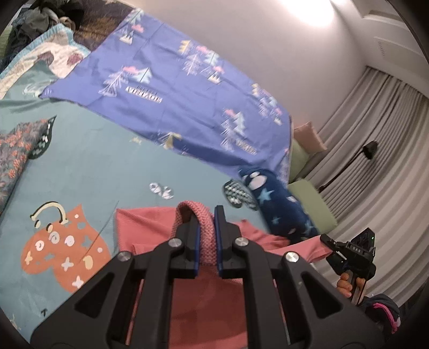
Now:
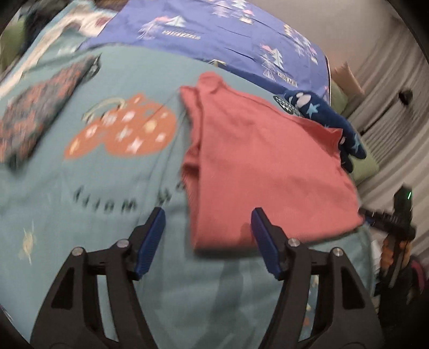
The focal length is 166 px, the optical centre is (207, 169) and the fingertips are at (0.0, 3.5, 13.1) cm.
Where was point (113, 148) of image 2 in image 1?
[60, 278]
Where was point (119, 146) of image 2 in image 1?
[65, 279]
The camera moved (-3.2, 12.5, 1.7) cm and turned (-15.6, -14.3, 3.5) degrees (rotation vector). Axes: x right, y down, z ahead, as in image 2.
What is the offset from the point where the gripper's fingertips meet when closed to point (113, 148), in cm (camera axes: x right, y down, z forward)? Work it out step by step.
Match in image 1: (60, 278)
Lens distortion: too large to triangulate
Depth by eye ≈ 15.6 cm
Right of the camera ≈ -10.1 cm
Down from the camera ≈ -2.3 cm
Offset = (right, down, depth) − fingertips = (-10.1, -2.3, 15.6) − (0.0, 3.5, 13.1) = (-10.1, -5.8, 2.5) cm
Between the fingers? no
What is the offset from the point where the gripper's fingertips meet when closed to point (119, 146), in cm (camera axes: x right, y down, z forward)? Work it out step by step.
Match in image 1: (65, 279)
Lens distortion: too large to triangulate
Depth by eye ≈ 15.8 cm
Right of the camera ≈ -9.4 cm
Down from the camera ≈ -2.5 cm
Offset = (right, down, depth) − fingertips = (-9.4, -2.5, 15.8) − (0.0, 3.5, 13.1) = (-9.4, -6.0, 2.7) cm
Between the fingers? no
